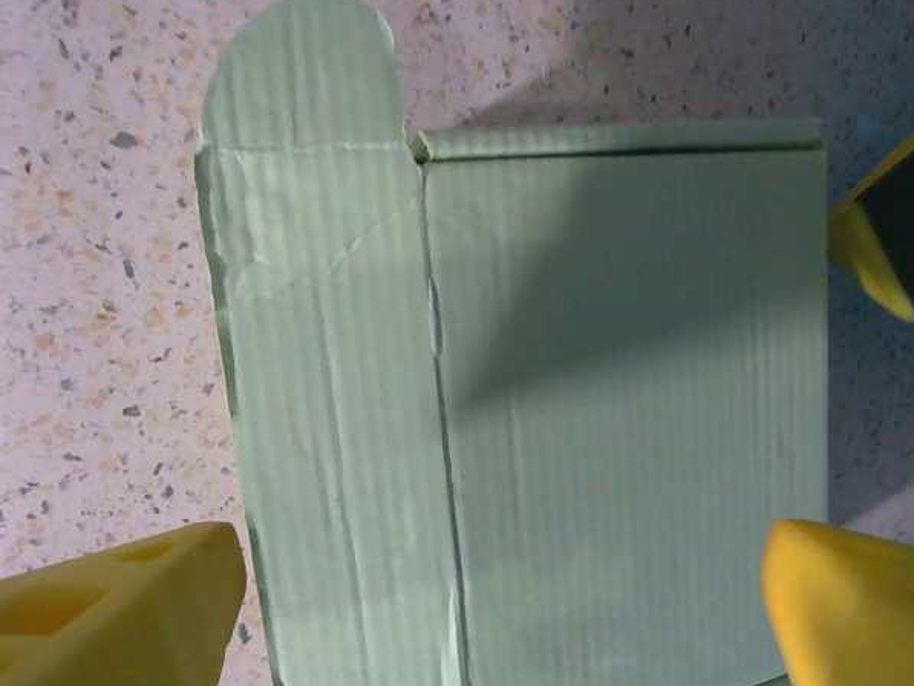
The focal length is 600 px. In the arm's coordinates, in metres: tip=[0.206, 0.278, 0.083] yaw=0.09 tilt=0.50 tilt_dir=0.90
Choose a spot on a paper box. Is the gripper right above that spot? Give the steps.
Paper box: at (525, 354)
Where the gripper would land: (445, 483)
Error right in the picture ≈ 0.017 m
Error up in the picture ≈ 0.027 m
Picture right, in the arm's axes = (cos(yaw), sin(yaw)) = (cos(0.09), sin(0.09)) = (0.996, 0.090)
Picture up, in the arm's axes = (-sin(yaw), cos(yaw)) = (-0.090, 0.996)
Move = error right * picture right + error up * picture up = 0.017 * (0.996, 0.090) + 0.027 * (-0.090, 0.996) = (0.015, 0.028) m
Target = tip + move = (0.206, 0.278) + (0.015, 0.028) = (0.221, 0.306) m
Length of the move = sqrt(0.015^2 + 0.028^2) = 0.032 m
Lined up (within 0.02 m)? 0.032 >= 0.02, so no
